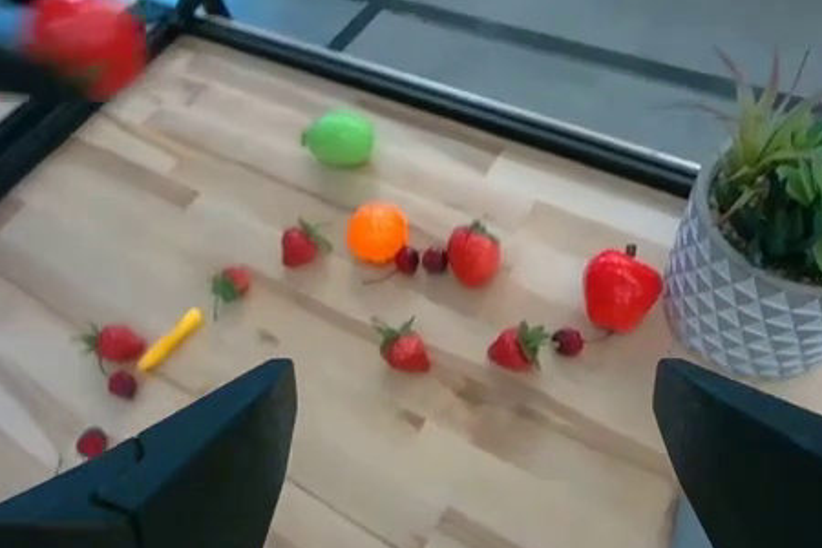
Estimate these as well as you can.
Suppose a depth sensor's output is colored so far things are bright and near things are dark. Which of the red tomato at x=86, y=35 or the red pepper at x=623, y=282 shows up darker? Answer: The red tomato.
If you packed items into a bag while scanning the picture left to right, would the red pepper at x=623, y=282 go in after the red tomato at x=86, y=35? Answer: Yes.
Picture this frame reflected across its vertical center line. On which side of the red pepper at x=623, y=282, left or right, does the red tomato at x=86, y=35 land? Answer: Right.
